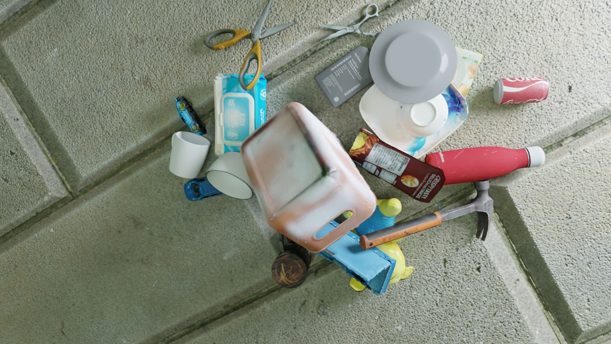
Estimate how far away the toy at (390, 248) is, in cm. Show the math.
Opposite edges: (378, 199), (394, 284)
Real span: about 19.5 cm
Span in the image = sqrt((394 - 378)^2 + (284 - 199)^2) = 86 px
Focal length: about 440 px
Distance from the camera = focal length * real span / span in the image = 440 * 19.5 / 86 = 99.8 cm
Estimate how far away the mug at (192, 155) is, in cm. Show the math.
Opposite edges: (189, 132), (189, 179)
Real span: about 11.0 cm
Span in the image = 179 - 132 = 47 px
Distance from the camera = focal length * real span / span in the image = 440 * 11.0 / 47 = 103.0 cm
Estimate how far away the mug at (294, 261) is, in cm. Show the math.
Opposite edges: (297, 243), (283, 287)
Real span: about 10.6 cm
Span in the image = sqrt((297 - 283)^2 + (287 - 243)^2) = 46 px
Distance from the camera = focal length * real span / span in the image = 440 * 10.6 / 46 = 101.4 cm
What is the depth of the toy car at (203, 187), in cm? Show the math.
Opposite edges: (187, 198), (219, 190)
Real span: about 7.8 cm
Span in the image = sqrt((219 - 187)^2 + (198 - 190)^2) = 33 px
Distance from the camera = focal length * real span / span in the image = 440 * 7.8 / 33 = 104.0 cm
